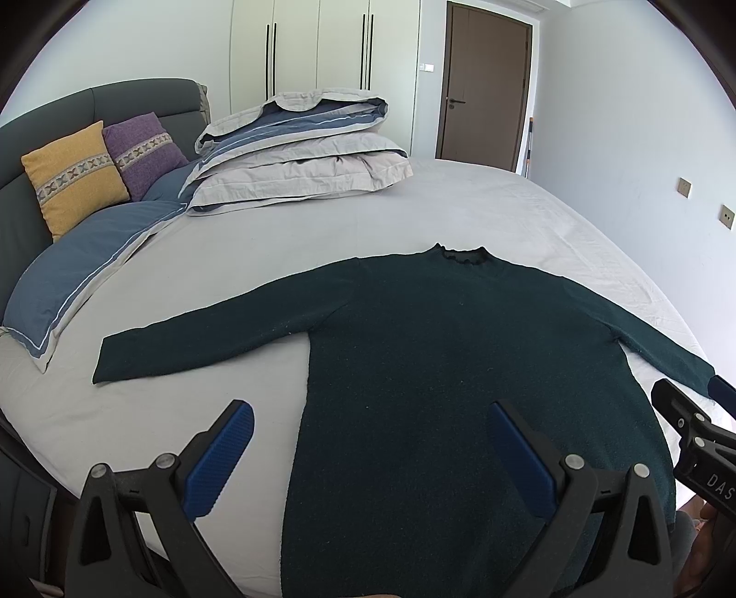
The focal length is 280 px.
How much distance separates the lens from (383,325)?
36.2cm

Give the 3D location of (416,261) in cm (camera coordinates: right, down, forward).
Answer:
(8.4, -10.0, 48.7)

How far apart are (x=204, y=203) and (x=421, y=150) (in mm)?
2390

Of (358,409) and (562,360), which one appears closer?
(358,409)

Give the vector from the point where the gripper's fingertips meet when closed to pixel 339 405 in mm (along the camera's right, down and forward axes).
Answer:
(-29, 52, 144)

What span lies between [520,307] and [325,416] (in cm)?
33.4

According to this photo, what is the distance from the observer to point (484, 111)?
2157 millimetres

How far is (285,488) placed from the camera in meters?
0.22

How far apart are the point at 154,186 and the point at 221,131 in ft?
1.26

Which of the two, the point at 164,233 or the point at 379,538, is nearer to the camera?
the point at 379,538

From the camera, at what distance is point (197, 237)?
0.60 meters

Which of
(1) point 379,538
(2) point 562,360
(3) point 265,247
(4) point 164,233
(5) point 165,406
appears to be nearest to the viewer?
(1) point 379,538

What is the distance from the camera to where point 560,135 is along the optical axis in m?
1.70

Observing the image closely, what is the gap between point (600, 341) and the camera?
342 mm

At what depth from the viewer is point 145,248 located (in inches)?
23.11

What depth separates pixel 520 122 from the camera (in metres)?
2.16

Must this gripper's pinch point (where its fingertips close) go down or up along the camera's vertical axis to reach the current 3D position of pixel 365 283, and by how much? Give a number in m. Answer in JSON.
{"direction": "up", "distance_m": 0.088}

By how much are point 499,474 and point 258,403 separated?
0.844ft

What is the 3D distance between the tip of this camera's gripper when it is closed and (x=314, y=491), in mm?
143

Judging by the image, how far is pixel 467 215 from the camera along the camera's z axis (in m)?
0.70

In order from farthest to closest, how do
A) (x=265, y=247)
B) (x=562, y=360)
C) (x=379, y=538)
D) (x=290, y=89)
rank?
1. (x=290, y=89)
2. (x=265, y=247)
3. (x=562, y=360)
4. (x=379, y=538)

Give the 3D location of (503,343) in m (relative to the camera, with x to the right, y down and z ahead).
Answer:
(0.179, 0.033, 0.344)

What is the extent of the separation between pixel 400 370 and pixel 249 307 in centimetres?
23.2

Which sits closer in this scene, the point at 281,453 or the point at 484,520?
the point at 484,520

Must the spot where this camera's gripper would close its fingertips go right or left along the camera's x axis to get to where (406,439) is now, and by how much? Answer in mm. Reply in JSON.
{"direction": "right", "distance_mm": 35}

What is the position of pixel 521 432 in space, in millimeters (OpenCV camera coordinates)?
(53, 39, 82)

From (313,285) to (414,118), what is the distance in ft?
7.72
